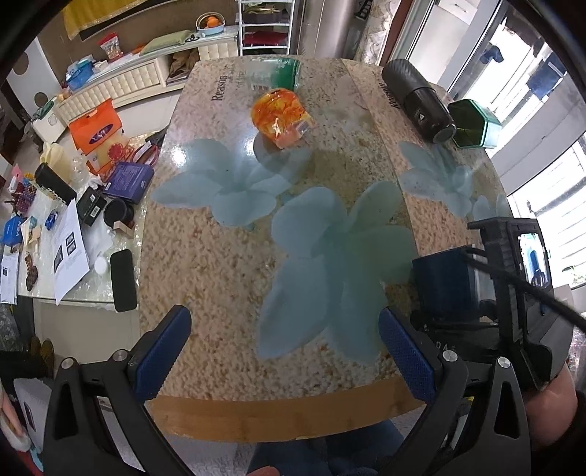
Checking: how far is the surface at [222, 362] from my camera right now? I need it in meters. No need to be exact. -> approx. 0.20 meters
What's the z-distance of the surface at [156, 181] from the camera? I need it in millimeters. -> approx. 259 millimeters
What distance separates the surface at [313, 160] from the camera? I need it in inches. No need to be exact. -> approx. 11 inches
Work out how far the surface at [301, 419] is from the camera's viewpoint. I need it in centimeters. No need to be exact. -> approx. 19 centimeters
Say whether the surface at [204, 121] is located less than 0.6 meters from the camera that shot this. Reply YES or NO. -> YES
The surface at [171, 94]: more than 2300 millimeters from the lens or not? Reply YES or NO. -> NO
